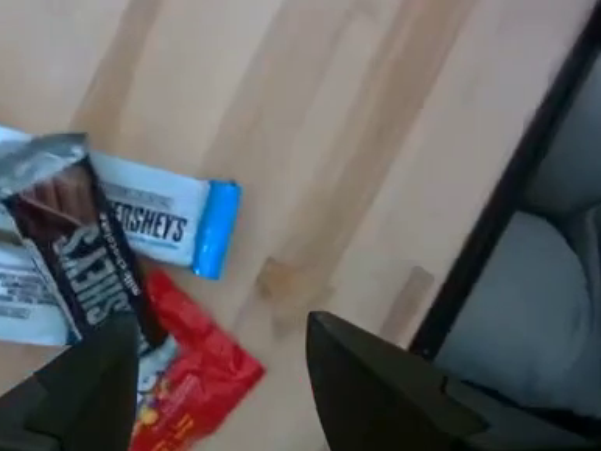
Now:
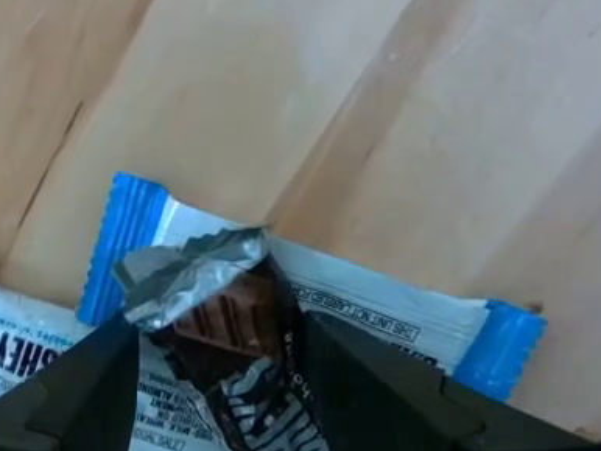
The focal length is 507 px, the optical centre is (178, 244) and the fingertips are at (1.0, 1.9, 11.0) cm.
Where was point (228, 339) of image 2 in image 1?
[58, 208]
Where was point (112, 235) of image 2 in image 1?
out of view
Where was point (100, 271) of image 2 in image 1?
out of view
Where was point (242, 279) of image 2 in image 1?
[68, 168]
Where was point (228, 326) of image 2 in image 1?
[58, 200]
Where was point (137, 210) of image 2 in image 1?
out of view
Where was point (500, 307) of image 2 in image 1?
[215, 183]
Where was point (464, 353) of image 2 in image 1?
[201, 214]
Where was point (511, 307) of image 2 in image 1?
[221, 182]
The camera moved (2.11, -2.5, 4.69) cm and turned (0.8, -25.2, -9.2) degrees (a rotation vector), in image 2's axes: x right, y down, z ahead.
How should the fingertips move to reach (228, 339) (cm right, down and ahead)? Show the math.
In image 1: (58, 208)
Lens distortion: small
With the camera's turn undone = (58, 208) rotated by (-0.8, 25.2, 9.2) degrees = (291, 215)
Shift in y = 215 − 339 = -124 px
Pixels from centre = 215 − 244 = -29 px
Depth = (focal length × move down − pixels from centre × move ahead) / shift = (507 × (-2.5) − (-29) × 4.69) / (-124) = (-1267.5 − (-136.01)) / (-124) = -1131.49 / (-124) = 9.1 cm
Right of the camera = (x − centre x) × depth / focal length = (228 − 178) × 9.1 / 507 = 0.9 cm
Down from the camera = (y − centre y) × depth / focal length = (339 − 244) × 9.1 / 507 = 1.7 cm
From the fingertips = (right, down, depth) − fingertips = (0.9, 1.7, 9.1) − (1.0, 1.9, 11.0) = (-0.1, -0.2, -1.9) cm
If I closed now, would that point be between the fingertips? yes
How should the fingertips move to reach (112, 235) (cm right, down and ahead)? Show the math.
In image 1: out of view, so can't triangulate
Estimated depth ≈ 10.8 cm
Right of the camera = (x − centre x) × depth / focal length = (112 − 178) × 10.8 / 507 = -1.4 cm
Down from the camera = (y − centre y) × depth / focal length = (235 − 244) × 10.8 / 507 = -0.2 cm
From the fingertips = (right, down, depth) − fingertips = (-1.4, -0.2, 10.8) − (1.0, 1.9, 11.0) = (-2.4, -2.1, -0.2) cm
If I closed now, would that point be between the fingertips? no
